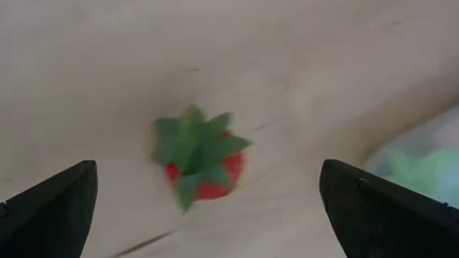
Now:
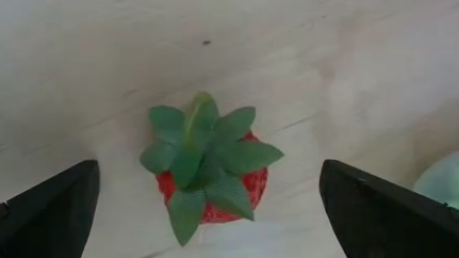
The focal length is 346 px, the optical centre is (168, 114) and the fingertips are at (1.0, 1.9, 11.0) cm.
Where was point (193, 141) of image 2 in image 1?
[187, 140]
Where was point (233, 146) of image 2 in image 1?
[215, 141]
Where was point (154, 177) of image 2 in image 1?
[162, 169]
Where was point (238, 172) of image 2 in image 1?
[220, 159]
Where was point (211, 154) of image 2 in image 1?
[200, 148]
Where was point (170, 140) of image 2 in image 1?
[171, 141]
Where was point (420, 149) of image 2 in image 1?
[367, 136]
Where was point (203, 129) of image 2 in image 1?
[195, 131]
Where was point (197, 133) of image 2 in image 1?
[190, 135]
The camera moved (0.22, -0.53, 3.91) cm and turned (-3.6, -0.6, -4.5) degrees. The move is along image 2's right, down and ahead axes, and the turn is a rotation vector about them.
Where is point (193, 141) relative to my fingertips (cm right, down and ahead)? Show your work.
Same point in image 1: (187, 140)
Lens distortion: small
With the camera's turn undone = (187, 140) rotated by (3.6, 0.6, 4.5) degrees = (189, 120)
Disparity in y = 120 − 141 = -21 px
Pixels from centre = 120 − 114 = 6 px
Depth = (focal length × move down − pixels from centre × move ahead) ÷ disparity = (346 × (-0.53) − 6 × 3.91) ÷ (-21) = (-183.38 − 23.46) ÷ (-21) = -206.84 ÷ (-21) = 9.8 cm
Right of the camera = (x − centre x) × depth ÷ focal length = (193 − 168) × 9.8 ÷ 346 = 0.7 cm
Down from the camera = (y − centre y) × depth ÷ focal length = (141 − 114) × 9.8 ÷ 346 = 0.8 cm
Offset = (right, down, depth) − fingertips = (0.7, 0.8, 9.8) − (1.0, 1.9, 11.0) = (-0.3, -1.1, -1.2) cm
Between the fingers? maybe
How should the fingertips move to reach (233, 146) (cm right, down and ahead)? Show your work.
Same point in image 1: (215, 141)
Lens distortion: small
With the camera's turn undone = (215, 141) rotated by (3.6, 0.6, 4.5) degrees = (217, 123)
Disparity in y = 123 − 146 = -23 px
Pixels from centre = 123 − 114 = 9 px
Depth = (focal length × move down − pixels from centre × move ahead) ÷ disparity = (346 × (-0.53) − 9 × 3.91) ÷ (-23) = (-183.38 − 35.19) ÷ (-23) = -218.57 ÷ (-23) = 9.5 cm
Right of the camera = (x − centre x) × depth ÷ focal length = (233 − 168) × 9.5 ÷ 346 = 1.8 cm
Down from the camera = (y − centre y) × depth ÷ focal length = (146 − 114) × 9.5 ÷ 346 = 0.9 cm
Offset = (right, down, depth) − fingertips = (1.8, 0.9, 9.5) − (1.0, 1.9, 11.0) = (0.8, -1.0, -1.5) cm
Between the fingers? maybe
